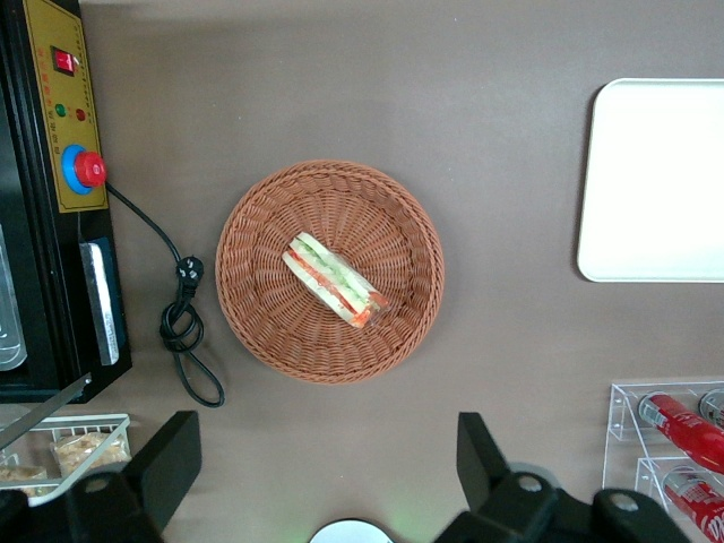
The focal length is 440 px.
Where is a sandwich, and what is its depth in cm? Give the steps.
Location: (333, 281)
Edge pixels: (318, 296), (346, 264)
Size in the image = √((346 − 318)² + (296 − 264)²) = 43 px
Real size ≈ 5.2 cm
Distance = focal length × real size ÷ size in the image = 440 × 5.2 ÷ 43 = 53.2 cm
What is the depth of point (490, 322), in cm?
63.3
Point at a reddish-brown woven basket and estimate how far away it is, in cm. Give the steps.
Location: (261, 328)
Edge pixels: (216, 264), (443, 279)
Size in the image = √((443 − 216)² + (279 − 264)²) = 227 px
Real size ≈ 29.1 cm
Distance = focal length × real size ÷ size in the image = 440 × 29.1 ÷ 227 = 56.4 cm
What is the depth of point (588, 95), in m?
0.566
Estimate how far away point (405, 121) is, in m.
0.573
